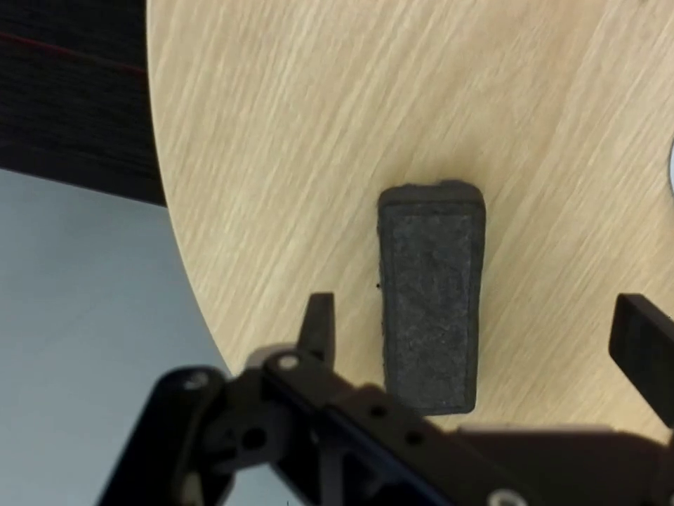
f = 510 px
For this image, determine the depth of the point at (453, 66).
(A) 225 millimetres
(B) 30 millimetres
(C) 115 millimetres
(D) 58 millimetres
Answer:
(A)
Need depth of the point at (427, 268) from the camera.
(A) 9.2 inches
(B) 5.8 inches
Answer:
(A)
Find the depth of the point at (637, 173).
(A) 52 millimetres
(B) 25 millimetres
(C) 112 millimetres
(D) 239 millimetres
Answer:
(D)
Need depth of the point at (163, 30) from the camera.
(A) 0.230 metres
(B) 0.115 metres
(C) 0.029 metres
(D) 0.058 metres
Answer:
(A)
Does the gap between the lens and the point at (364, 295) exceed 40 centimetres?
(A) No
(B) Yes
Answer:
(A)
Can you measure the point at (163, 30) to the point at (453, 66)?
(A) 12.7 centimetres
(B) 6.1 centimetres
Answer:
(A)
